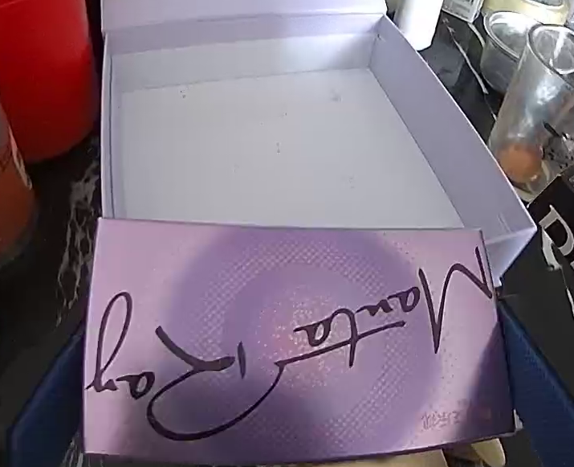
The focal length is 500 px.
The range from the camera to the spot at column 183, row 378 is 8.9 cm.
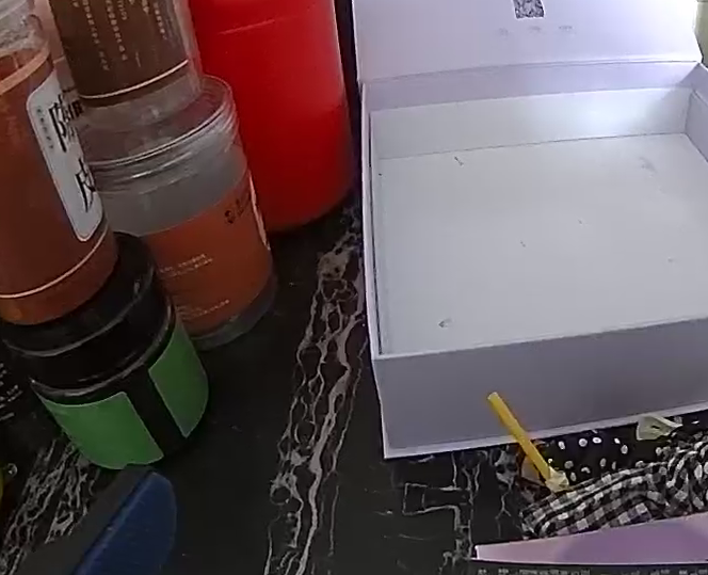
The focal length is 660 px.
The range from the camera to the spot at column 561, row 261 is 32.0 cm.
